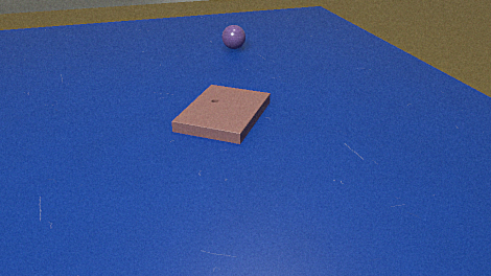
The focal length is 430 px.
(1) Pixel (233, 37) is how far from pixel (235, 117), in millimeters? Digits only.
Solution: 278
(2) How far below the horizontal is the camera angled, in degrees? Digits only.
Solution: 31
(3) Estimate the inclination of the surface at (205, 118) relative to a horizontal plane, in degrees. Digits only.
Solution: 0
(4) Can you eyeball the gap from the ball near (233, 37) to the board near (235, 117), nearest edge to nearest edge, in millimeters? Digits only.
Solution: 177
